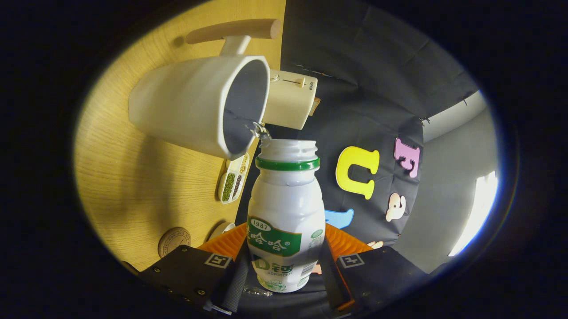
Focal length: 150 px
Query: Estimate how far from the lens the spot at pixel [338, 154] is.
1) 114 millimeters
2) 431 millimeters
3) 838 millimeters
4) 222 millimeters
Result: 3)
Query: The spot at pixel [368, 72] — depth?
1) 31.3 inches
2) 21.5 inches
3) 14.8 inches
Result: 1)
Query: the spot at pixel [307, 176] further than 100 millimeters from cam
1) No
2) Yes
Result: 1)
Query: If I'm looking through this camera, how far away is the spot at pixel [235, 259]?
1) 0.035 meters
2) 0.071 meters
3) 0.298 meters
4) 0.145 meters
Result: 2)
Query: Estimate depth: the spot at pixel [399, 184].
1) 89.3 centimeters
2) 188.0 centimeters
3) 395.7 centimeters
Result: 1)
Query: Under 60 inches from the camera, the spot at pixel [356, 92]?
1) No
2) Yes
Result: 2)
